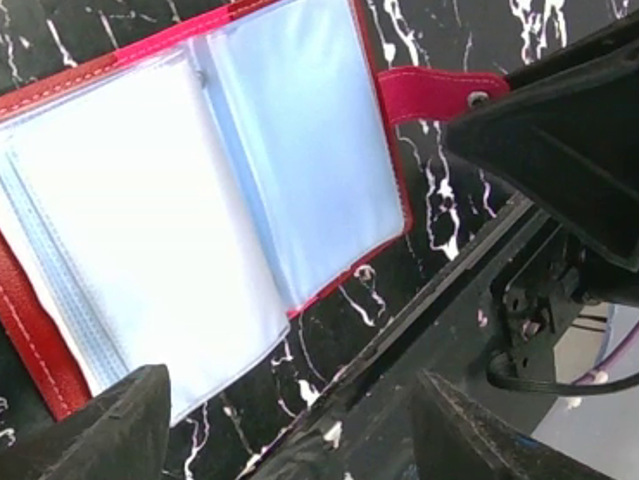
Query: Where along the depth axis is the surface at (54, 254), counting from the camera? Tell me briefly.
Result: Depth: 16.9 cm.
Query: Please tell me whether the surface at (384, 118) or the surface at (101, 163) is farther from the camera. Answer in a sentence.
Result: That would be the surface at (384, 118).
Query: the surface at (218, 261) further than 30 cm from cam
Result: no
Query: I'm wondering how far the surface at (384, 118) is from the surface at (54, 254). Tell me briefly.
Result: Approximately 13.2 cm.
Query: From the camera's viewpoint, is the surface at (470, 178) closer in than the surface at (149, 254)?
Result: no
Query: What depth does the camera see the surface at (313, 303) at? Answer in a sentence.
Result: The depth is 25.4 cm.
